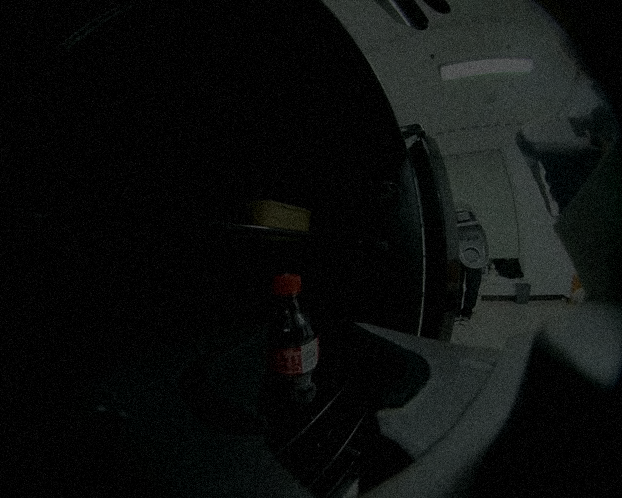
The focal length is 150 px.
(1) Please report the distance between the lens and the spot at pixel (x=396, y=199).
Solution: Around 20.6 cm
